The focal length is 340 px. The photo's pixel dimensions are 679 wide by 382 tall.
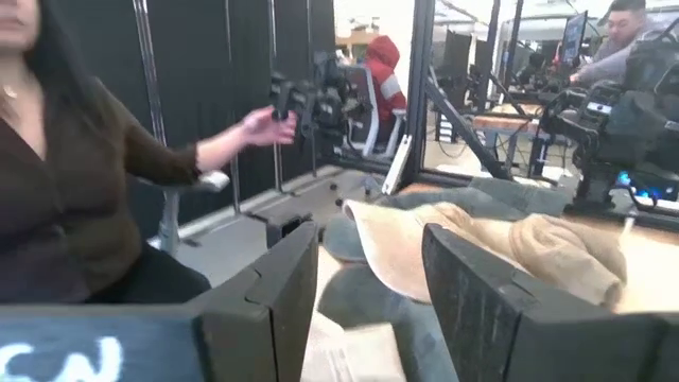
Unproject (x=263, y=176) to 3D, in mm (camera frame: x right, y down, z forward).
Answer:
(-673, -125, 3084)

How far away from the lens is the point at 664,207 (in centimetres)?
60.4

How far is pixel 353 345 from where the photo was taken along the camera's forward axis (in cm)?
26.7

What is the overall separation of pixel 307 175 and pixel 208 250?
1.55 meters

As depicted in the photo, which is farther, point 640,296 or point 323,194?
point 323,194

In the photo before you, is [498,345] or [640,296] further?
[640,296]

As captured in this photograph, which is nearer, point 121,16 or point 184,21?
point 121,16

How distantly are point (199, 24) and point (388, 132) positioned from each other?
1.49m

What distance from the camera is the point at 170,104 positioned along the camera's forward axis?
2.13 meters

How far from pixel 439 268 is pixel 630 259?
0.56 metres

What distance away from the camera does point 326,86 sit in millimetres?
843

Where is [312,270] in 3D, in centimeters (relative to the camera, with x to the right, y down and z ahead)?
(-0.7, 2.1, 9.1)

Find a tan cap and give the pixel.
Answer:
[479, 239]

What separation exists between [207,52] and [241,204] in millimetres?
1230

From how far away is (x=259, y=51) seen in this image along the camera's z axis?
102.66 inches

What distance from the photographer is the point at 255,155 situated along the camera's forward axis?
294.1 centimetres

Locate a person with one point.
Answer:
(64, 169)

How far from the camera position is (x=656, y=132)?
0.46 meters

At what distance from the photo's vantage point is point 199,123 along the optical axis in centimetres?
233.5
